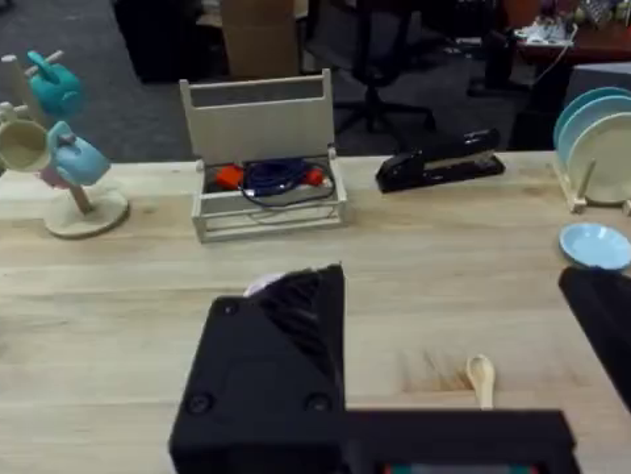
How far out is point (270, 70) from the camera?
3.029 m

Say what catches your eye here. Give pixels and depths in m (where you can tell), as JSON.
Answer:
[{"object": "pale wooden spoon", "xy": [480, 379], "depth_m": 0.421}, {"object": "plate", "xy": [263, 279]}]

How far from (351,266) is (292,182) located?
132 mm

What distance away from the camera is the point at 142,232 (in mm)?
615

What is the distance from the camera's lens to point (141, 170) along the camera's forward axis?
725 millimetres

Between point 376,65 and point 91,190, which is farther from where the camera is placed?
point 376,65

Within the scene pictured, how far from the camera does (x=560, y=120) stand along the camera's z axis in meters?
0.626

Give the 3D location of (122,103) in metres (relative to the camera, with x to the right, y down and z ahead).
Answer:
(-1.073, -0.747, 2.759)

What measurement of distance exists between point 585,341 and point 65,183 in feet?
2.004

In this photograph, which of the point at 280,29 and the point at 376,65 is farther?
the point at 280,29

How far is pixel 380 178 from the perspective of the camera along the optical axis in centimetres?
64.4

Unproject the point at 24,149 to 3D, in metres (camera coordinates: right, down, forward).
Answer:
(-0.319, -0.096, 0.548)

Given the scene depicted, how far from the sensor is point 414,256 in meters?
0.550

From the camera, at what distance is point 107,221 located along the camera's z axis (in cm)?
62.2

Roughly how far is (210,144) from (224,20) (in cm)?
253.6

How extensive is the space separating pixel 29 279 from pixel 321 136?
383 mm

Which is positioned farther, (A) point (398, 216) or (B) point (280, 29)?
(B) point (280, 29)

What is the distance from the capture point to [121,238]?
60.6cm
